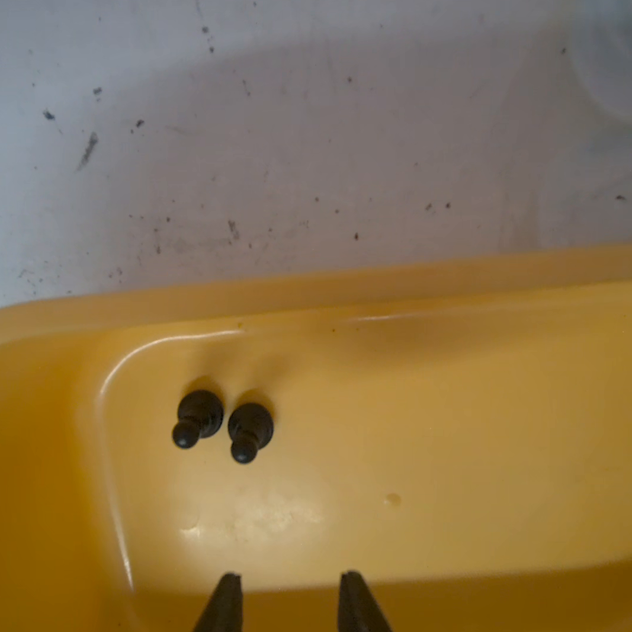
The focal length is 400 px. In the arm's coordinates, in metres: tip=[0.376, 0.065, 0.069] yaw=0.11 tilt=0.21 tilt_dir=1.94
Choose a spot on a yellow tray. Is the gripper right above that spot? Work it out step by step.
Yellow tray: pixel (571, 439)
Going straight down, the gripper lands at: (293, 474)
Offset right in the picture ≈ 0.098 m
Offset up in the picture ≈ 0.013 m
Picture right, in the arm's axes = (cos(yaw), sin(yaw)) = (cos(0.11), sin(0.11)) = (0.994, 0.110)
Picture up, in the arm's axes = (-sin(yaw), cos(yaw)) = (-0.110, 0.994)
Move = offset right * picture right + offset up * picture up = 0.098 * (0.994, 0.110) + 0.013 * (-0.110, 0.994) = (0.096, 0.024) m
Target = tip + move = (0.376, 0.065) + (0.096, 0.024) = (0.472, 0.089) m
Length of the move = sqrt(0.096^2 + 0.024^2) = 0.099 m
Lined up (within 0.02 m)? 0.099 >= 0.02, so no
